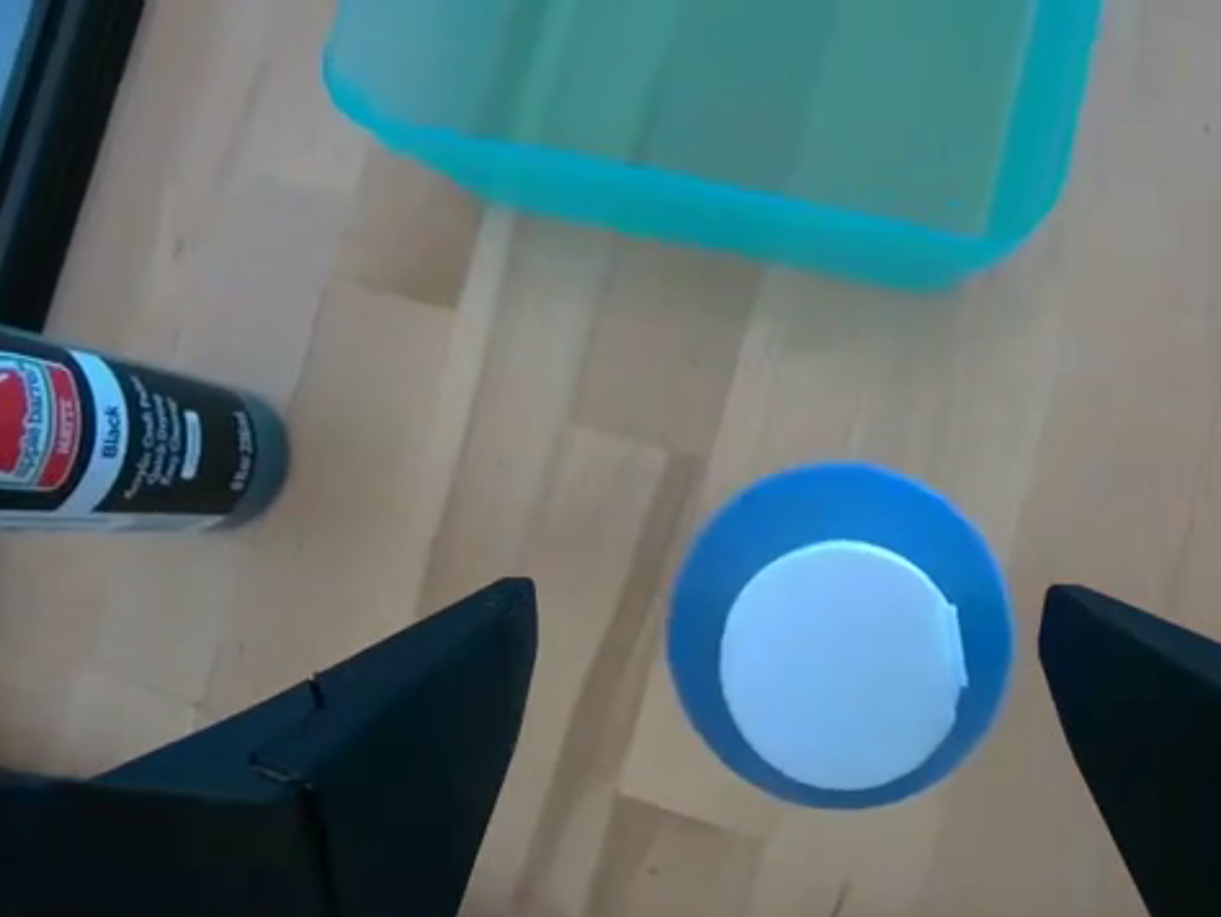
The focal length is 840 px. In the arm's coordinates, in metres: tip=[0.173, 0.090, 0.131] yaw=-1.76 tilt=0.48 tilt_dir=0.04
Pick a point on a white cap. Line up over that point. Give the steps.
White cap: at (841, 671)
Where the gripper would land: (785, 617)
Offset right in the picture ≈ 0.006 m
Offset up in the picture ≈ -0.005 m
Picture right, in the arm's axes = (cos(yaw), sin(yaw)) = (cos(-1.76), sin(-1.76)) = (-0.188, -0.982)
Picture up, in the arm's axes = (-sin(yaw), cos(yaw)) = (0.982, -0.188)
Move = offset right × picture right + offset up × picture up = 0.006 × (-0.188, -0.982) + (-0.005) × (0.982, -0.188) = (-0.006, -0.005) m
Goal = tip + move = (0.173, 0.090) + (-0.006, -0.005) = (0.167, 0.085) m
Distance to move = √((-0.006)² + (-0.005)²) = 0.008 m
Lined up to begin with (within 0.02 m)? 0.008 < 0.02, so yes
